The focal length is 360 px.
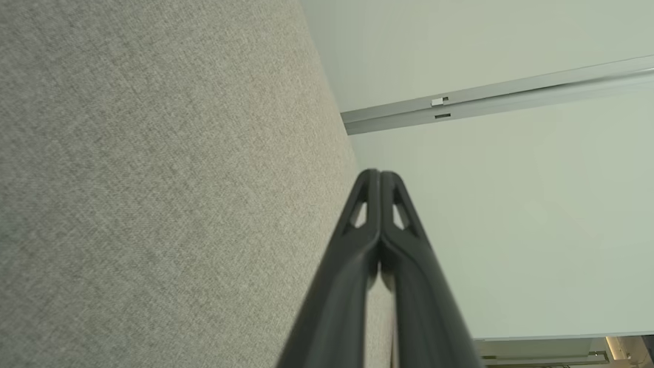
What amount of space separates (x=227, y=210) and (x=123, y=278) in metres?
0.068

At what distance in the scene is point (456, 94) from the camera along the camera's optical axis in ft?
2.262

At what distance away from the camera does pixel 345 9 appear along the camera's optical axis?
61.2 centimetres

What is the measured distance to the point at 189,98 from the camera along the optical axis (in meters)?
0.194

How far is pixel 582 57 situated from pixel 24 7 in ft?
2.378

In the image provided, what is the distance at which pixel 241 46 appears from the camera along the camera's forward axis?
0.242 meters

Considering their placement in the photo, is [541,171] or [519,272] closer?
[541,171]

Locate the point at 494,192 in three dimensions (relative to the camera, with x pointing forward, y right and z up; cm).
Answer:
(83.9, 40.6, -2.2)

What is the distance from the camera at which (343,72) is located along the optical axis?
0.711 meters

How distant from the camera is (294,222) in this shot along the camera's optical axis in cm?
28.5

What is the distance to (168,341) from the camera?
173 mm

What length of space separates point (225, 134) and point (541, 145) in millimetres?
731

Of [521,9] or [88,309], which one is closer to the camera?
[88,309]

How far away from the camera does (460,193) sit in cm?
86.6

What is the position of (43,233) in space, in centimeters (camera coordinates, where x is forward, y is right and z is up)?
(13.0, -9.5, -1.6)

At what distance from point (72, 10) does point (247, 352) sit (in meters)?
0.190

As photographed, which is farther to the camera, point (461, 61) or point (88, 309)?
point (461, 61)

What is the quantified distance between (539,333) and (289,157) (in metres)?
1.268

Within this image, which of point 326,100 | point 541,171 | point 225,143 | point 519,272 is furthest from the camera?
point 519,272

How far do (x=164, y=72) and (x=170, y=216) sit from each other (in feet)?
0.227

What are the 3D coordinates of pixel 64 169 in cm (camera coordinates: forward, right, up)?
(13.7, -9.3, 0.5)

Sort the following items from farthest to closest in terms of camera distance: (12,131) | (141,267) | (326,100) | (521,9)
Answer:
(521,9)
(326,100)
(141,267)
(12,131)

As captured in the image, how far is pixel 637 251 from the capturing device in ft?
2.787
